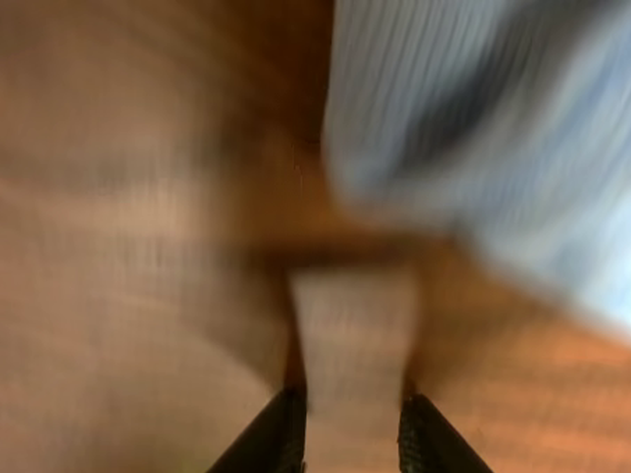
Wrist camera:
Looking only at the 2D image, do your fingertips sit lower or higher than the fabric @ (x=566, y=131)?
lower
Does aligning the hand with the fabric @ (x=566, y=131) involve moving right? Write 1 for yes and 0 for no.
1
